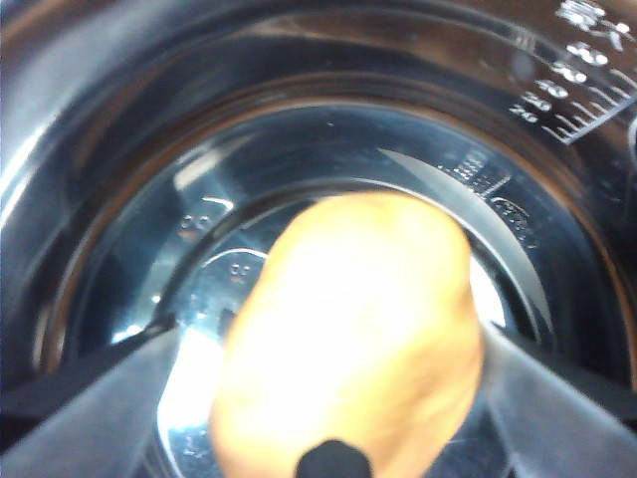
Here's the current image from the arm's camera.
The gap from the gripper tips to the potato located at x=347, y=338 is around 4 centimeters.
